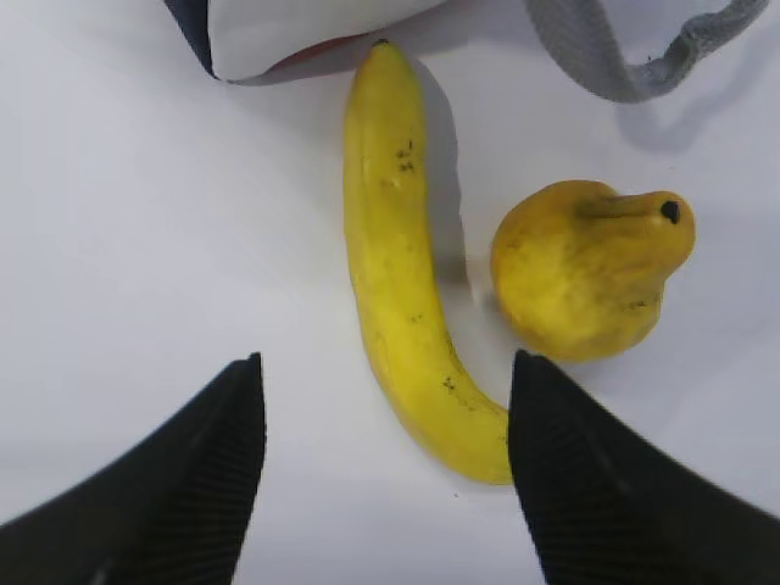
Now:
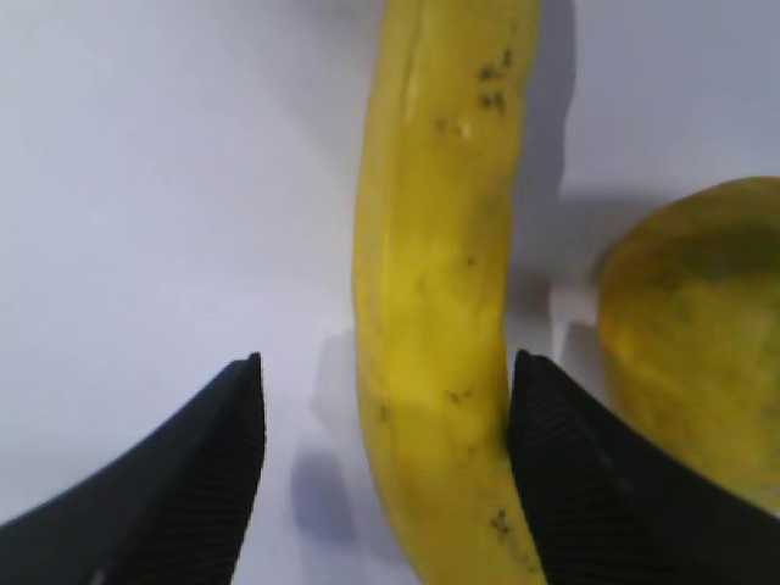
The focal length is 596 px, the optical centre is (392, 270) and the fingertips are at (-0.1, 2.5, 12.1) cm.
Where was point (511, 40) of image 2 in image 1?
[411, 136]
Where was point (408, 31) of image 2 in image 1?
[358, 139]
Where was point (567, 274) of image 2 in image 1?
[474, 258]
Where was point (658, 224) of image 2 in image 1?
[510, 216]
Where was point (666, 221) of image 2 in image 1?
[513, 214]
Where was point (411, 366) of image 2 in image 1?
[387, 302]
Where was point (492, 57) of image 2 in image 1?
[403, 146]
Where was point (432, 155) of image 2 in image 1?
[381, 198]
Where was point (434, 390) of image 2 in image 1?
[402, 317]
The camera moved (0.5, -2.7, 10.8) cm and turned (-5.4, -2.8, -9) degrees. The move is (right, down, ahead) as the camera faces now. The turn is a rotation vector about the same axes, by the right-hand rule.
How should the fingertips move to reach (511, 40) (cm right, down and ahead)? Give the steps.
In image 1: (411, 136)
Lens distortion: small
With the camera's turn undone = (411, 136) rotated by (5.4, 2.8, 9) degrees = (467, 82)
Shift in x = 467 - 511 = -44 px
Pixels from centre = 467 - 392 = 75 px
Depth = (focal length · move right - pixels from centre · move ahead) / shift = (596 · 0.5 - 75 · 10.8) / (-44) = (298 - 810) / (-44) = -512 / (-44) = 11.6 cm
Right of the camera = (x - centre x) · depth / focal length = (511 - 392) · 11.6 / 596 = 2.3 cm
Down from the camera = (y - centre y) · depth / focal length = (40 - 270) · 11.6 / 596 = -4.5 cm
Offset = (right, down, depth) - fingertips = (2.3, -4.5, 11.6) - (-0.1, 2.5, 12.1) = (2.4, -7.0, -0.5) cm
Is that point where the fingertips would close? no
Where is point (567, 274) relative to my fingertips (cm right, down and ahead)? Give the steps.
In image 1: (474, 258)
Lens distortion: small
With the camera's turn undone = (474, 258) rotated by (5.4, 2.8, 9) degrees = (510, 217)
Shift in x = 510 - 567 = -57 px
Pixels from centre = 510 - 392 = 118 px
Depth = (focal length · move right - pixels from centre · move ahead) / shift = (596 · 0.5 - 118 · 10.8) / (-57) = (298 - 1274.4) / (-57) = -976.4 / (-57) = 17.1 cm
Right of the camera = (x - centre x) · depth / focal length = (567 - 392) · 17.1 / 596 = 5.0 cm
Down from the camera = (y - centre y) · depth / focal length = (274 - 270) · 17.1 / 596 = 0.1 cm
Offset = (right, down, depth) - fingertips = (5.0, 0.1, 17.1) - (-0.1, 2.5, 12.1) = (5.1, -2.4, 5.0) cm
Is that point where the fingertips would close? no
